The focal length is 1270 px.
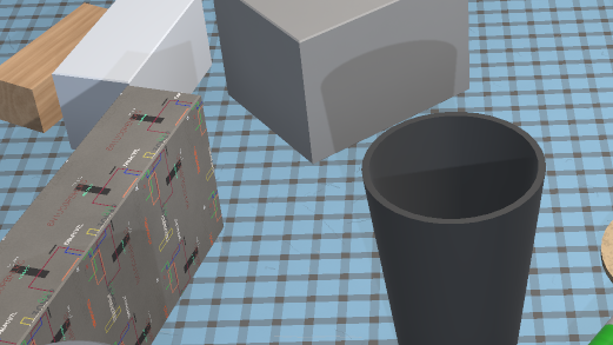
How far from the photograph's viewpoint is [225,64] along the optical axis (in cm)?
74.5

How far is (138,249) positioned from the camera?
1.877 ft

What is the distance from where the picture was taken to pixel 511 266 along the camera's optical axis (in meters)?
0.51

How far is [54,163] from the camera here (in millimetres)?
722

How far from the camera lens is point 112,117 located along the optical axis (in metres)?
0.60

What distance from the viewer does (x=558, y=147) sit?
2.268 feet

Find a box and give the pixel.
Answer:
(91, 246)

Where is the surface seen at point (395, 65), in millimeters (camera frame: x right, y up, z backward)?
(49, 59, -699)

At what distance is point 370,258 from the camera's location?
63.4 cm

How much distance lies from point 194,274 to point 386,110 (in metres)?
0.15

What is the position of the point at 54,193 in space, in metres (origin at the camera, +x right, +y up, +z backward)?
(-0.109, -0.009, -0.560)

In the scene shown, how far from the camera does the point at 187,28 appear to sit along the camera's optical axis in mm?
747
